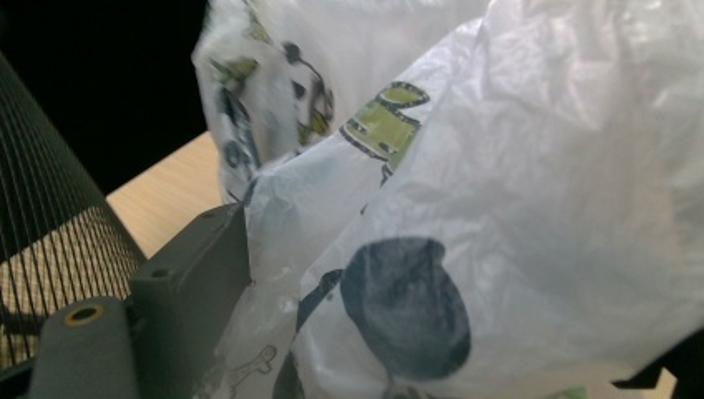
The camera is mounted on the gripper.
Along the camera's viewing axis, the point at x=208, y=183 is 0.521 m out.
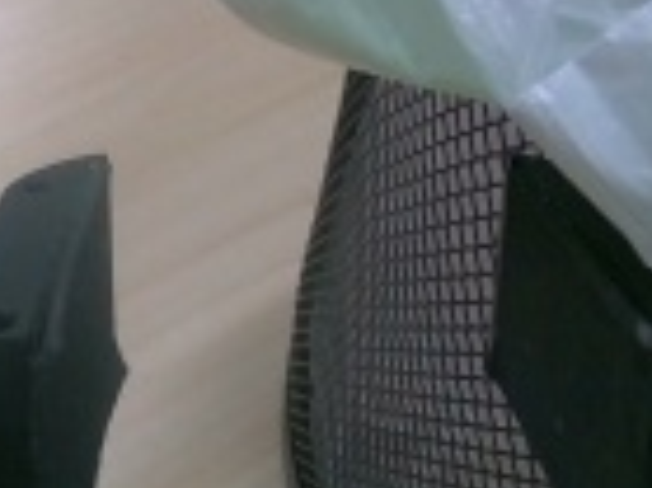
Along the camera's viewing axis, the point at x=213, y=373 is 0.249 m out.
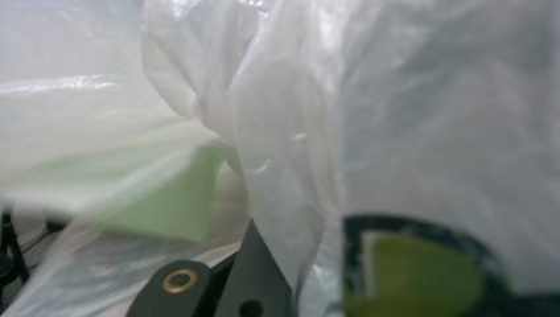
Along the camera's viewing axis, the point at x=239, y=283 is 0.064 m out.
